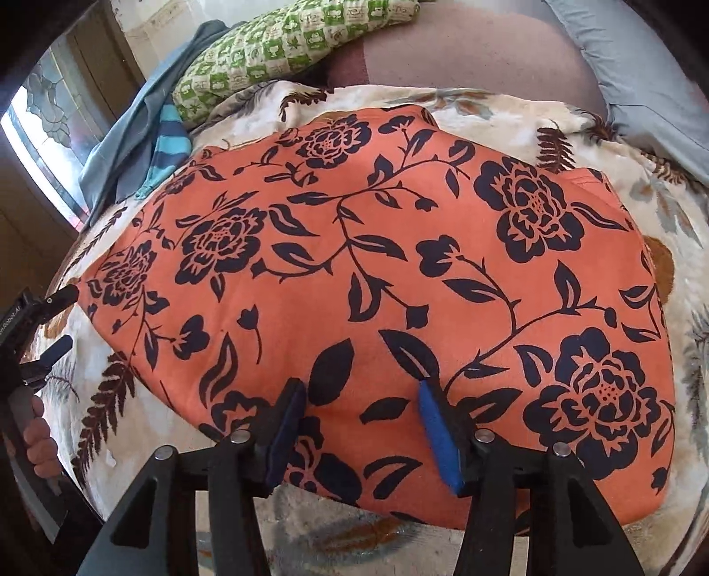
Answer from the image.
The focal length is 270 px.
Query: farther from camera: the point at (228, 247) than the point at (255, 116)? Reply YES or NO.
Result: NO
Query: the point at (232, 317) or the point at (385, 465) nearer to camera
Answer in a sentence.
Result: Of the point at (232, 317) and the point at (385, 465), the shallower in depth is the point at (385, 465).
Query: What's the camera's distance to the point at (356, 395)? Answer in a sentence.
Result: The picture puts the point at (356, 395) at a depth of 11.6 centimetres.
Query: Is distance camera to the point at (395, 240) smaller than 30 centimetres? Reply YES or NO.
Result: YES
Query: The point at (369, 155) is less than 10 centimetres from camera, true? Reply YES or NO.
Result: NO
